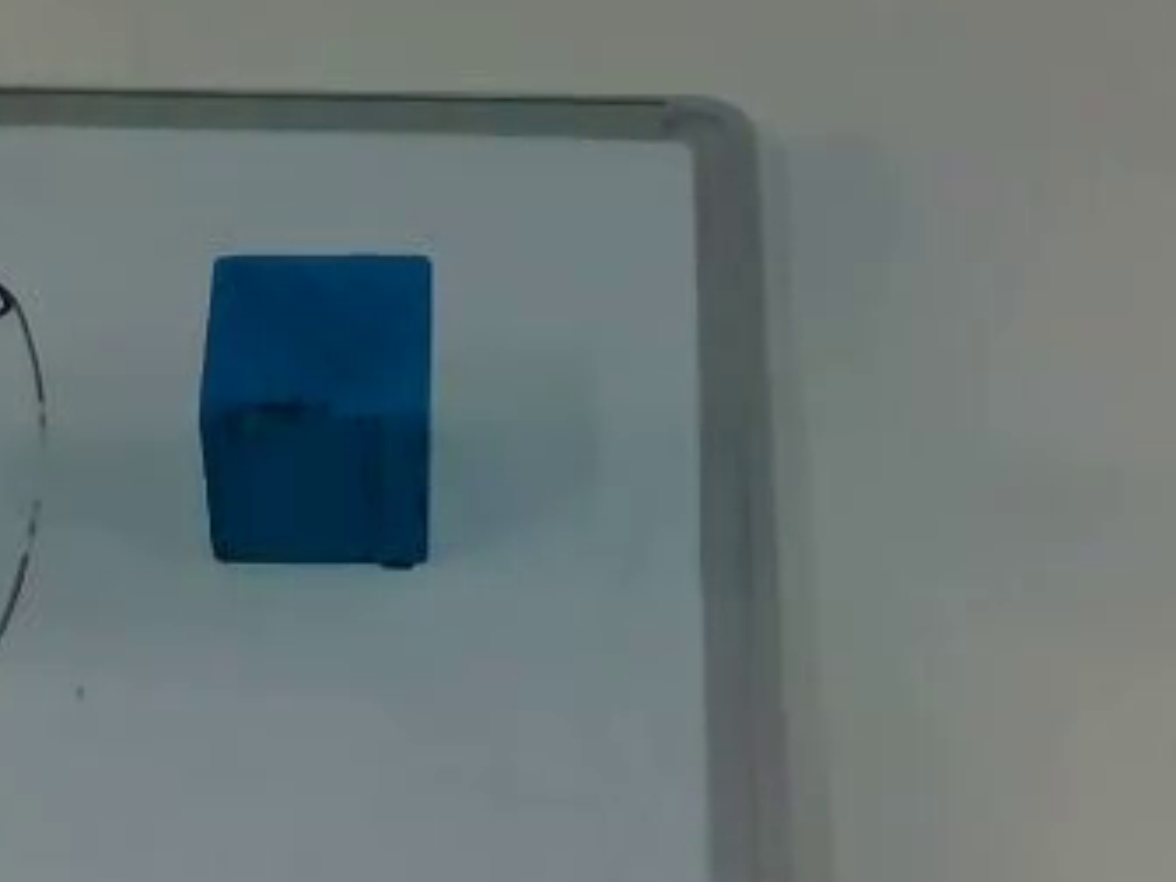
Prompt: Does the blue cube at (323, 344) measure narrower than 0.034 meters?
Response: no

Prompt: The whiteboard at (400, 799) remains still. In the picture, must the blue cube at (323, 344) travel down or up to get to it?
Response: down

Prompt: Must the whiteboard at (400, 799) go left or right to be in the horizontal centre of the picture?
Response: right

